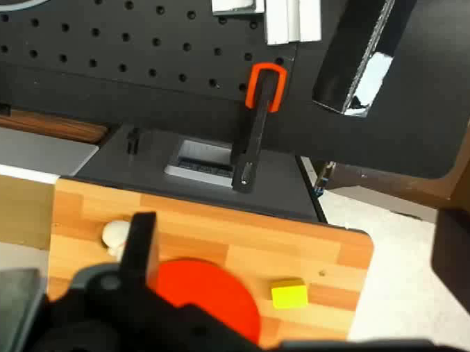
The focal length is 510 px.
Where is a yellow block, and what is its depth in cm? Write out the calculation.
Location: (287, 289)
Edge pixels: (271, 295), (307, 291)
Size in the image = √((307 − 271)² + (295 − 291)²) = 36 px
Actual size ≈ 4.4 cm
Distance = focal length × actual size / size in the image = 510 × 4.4 / 36 = 62.3 cm
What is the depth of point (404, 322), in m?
1.284
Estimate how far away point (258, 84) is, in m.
0.407
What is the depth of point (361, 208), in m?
1.212
